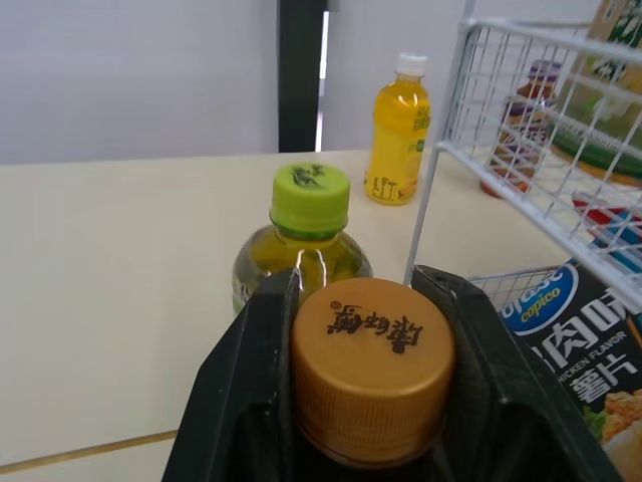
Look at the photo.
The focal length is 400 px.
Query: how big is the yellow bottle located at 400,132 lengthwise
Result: 15.8 centimeters.
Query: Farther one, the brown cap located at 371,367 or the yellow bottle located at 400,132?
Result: The yellow bottle.
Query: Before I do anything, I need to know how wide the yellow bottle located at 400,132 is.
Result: 5.9 centimeters.
